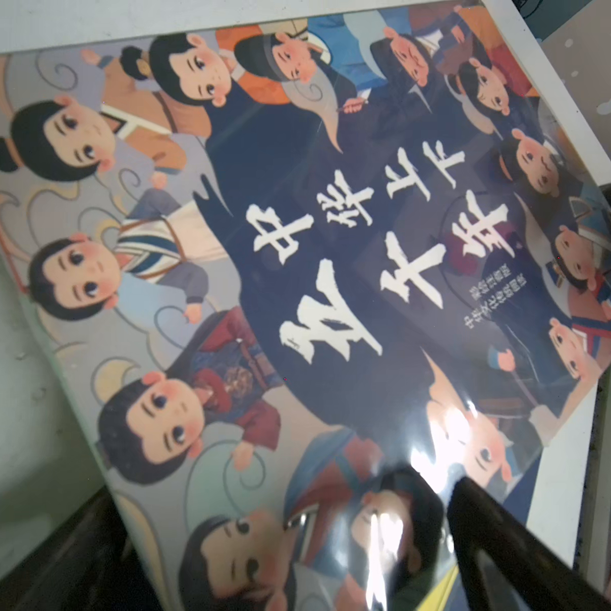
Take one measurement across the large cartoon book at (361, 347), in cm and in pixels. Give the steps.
True size ≈ 16.7 cm
Edges: (214, 30), (444, 525)
Size in the image = √((444 - 214)² + (525 - 30)²) = 546 px
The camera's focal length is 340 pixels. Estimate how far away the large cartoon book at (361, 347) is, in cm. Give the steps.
Depth = focal length × true size / size in the image = 340 × 16.7 / 546 = 10.4 cm
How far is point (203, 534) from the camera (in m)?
0.078
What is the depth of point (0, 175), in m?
0.083
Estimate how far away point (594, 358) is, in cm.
15.2
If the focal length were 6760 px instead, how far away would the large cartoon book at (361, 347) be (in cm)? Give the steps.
Depth = focal length × true size / size in the image = 6760 × 16.7 / 546 = 206.8 cm
